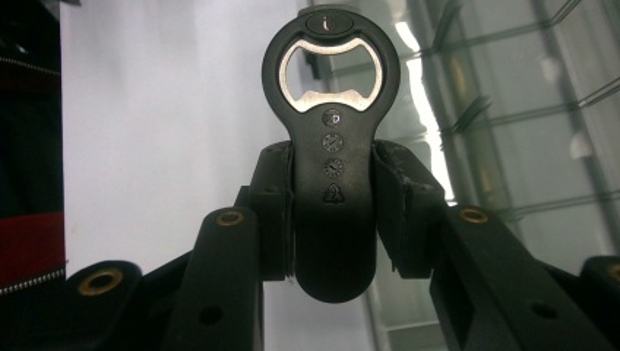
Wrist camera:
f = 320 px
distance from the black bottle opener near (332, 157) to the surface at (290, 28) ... 4.0cm
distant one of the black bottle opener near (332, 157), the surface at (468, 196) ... the surface at (468, 196)
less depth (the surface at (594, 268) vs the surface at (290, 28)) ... the surface at (594, 268)
